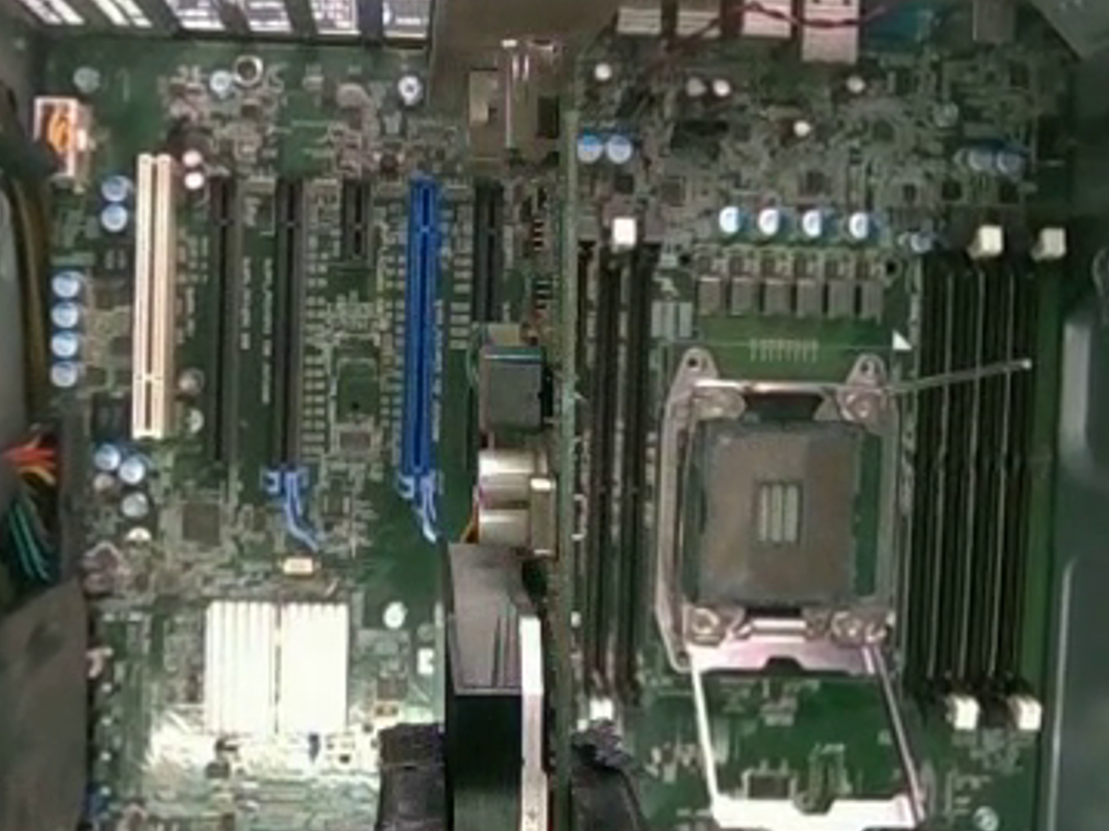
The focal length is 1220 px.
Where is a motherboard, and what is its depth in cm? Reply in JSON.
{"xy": [690, 335], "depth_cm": 38.4}
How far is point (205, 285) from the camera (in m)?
0.377
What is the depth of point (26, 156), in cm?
32.2
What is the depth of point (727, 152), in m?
0.383
